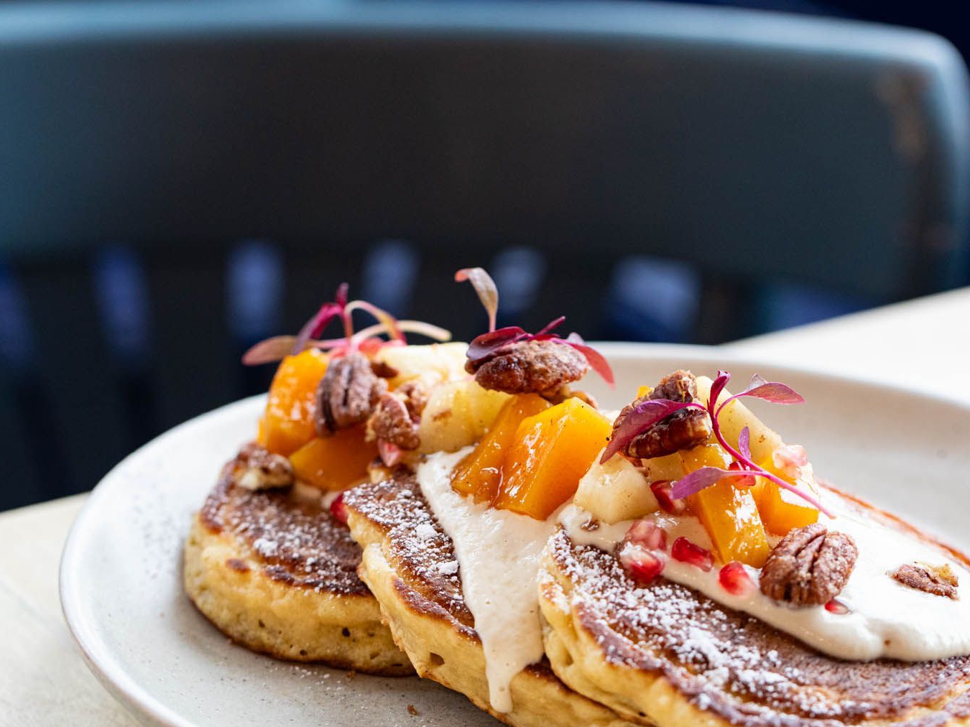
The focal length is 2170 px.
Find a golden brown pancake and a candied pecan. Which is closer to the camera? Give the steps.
Golden brown pancake: pixel (761, 680), depth: about 47.4 cm
Candied pecan: pixel (529, 368), depth: about 54.8 cm
Compare the depths: 47.4 < 54.8
Answer: golden brown pancake
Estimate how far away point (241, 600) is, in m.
0.547
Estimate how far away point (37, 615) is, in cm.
58.9
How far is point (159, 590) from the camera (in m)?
0.567
